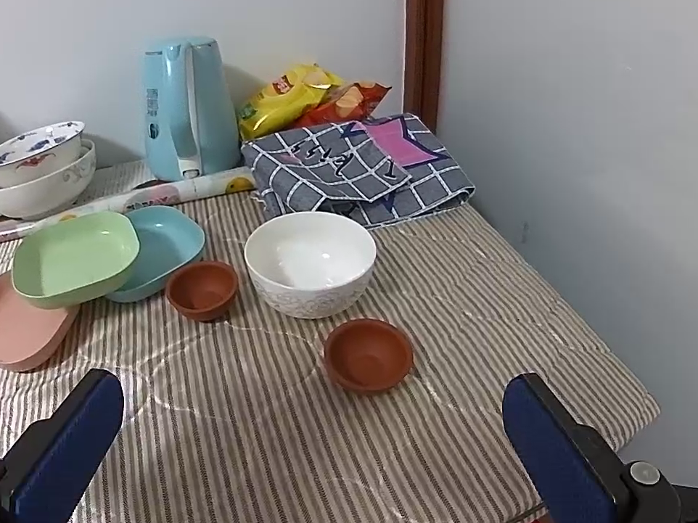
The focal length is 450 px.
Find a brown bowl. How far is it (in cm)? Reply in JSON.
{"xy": [367, 352], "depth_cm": 37.3}
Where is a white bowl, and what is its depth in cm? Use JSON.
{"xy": [310, 264], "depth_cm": 45.7}
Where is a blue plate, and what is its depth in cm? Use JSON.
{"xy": [169, 234], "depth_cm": 52.4}
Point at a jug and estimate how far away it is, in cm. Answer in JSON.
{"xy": [189, 123], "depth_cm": 53.5}
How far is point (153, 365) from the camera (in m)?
0.376
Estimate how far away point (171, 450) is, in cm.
30.7
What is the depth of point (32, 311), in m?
0.416
